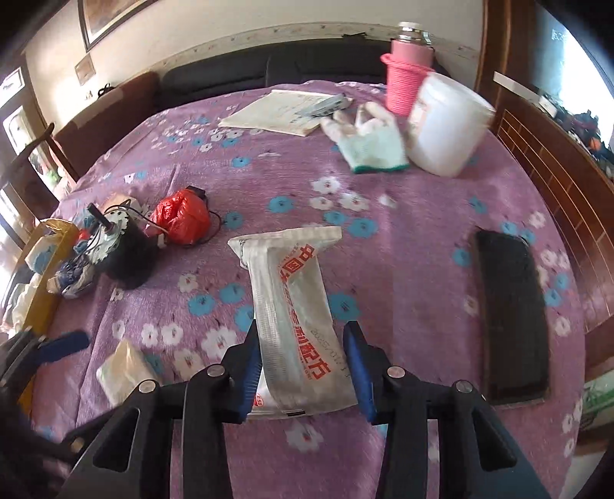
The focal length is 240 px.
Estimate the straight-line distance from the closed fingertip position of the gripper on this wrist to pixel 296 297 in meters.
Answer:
0.028

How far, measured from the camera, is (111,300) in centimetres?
17.5

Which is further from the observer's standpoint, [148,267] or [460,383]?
[148,267]

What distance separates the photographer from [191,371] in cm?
14.0

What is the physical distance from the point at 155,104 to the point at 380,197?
5.977 feet

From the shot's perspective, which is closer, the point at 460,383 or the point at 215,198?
the point at 460,383

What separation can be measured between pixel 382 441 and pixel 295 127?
376 millimetres

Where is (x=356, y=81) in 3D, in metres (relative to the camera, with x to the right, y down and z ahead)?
(0.288, -1.000, 0.972)

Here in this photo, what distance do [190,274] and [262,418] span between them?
128mm

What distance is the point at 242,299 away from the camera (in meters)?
0.169

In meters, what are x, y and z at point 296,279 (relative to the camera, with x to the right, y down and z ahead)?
(-0.004, 0.007, 0.116)

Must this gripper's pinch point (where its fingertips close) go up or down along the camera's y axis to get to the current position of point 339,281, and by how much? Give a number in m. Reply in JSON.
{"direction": "up", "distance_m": 0.025}

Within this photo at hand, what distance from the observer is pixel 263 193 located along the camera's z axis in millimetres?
230

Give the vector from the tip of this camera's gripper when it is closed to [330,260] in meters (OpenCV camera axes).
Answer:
(0.020, -0.040, 0.051)

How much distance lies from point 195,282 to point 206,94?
1.525m

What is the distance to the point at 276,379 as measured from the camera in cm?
10.2

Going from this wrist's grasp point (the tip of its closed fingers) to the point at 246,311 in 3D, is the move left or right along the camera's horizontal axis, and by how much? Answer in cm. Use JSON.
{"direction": "left", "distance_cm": 4.2}

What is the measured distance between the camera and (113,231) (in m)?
0.150

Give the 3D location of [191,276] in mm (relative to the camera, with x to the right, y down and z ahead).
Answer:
(-95, 10, 183)

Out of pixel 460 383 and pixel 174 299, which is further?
pixel 174 299

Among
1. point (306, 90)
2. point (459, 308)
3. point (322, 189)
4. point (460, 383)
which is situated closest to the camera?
point (460, 383)

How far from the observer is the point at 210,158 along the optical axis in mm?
287

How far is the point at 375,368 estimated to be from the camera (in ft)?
0.267

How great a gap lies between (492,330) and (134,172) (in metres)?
0.519

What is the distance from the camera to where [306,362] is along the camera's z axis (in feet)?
0.340

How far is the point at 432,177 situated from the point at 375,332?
18.8cm

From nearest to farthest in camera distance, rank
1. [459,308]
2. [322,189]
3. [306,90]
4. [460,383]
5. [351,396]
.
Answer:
[460,383] < [351,396] < [459,308] < [322,189] < [306,90]
